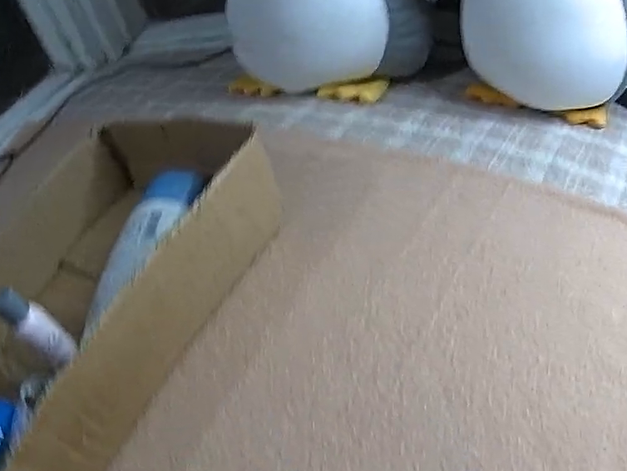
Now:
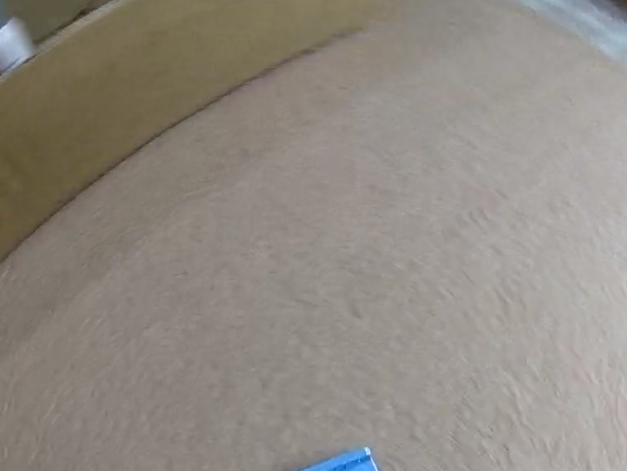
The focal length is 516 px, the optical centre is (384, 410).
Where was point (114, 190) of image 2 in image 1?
[164, 410]
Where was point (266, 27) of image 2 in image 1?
[221, 260]
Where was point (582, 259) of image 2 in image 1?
[490, 344]
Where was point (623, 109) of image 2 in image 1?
[488, 208]
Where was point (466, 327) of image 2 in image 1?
[429, 424]
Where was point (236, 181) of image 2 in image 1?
[247, 380]
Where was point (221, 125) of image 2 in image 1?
[218, 340]
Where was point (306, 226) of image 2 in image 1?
[306, 396]
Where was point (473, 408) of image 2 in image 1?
out of view
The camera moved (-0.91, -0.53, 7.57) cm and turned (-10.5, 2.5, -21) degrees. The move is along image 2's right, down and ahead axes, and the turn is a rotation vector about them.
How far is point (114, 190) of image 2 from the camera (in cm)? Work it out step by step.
In image 1: (164, 410)
Lens distortion: too large to triangulate
Depth by eye ≈ 15.3 cm
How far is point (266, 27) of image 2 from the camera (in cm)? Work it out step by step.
In image 1: (221, 260)
Lens distortion: too large to triangulate
Depth by eye ≈ 14.5 cm
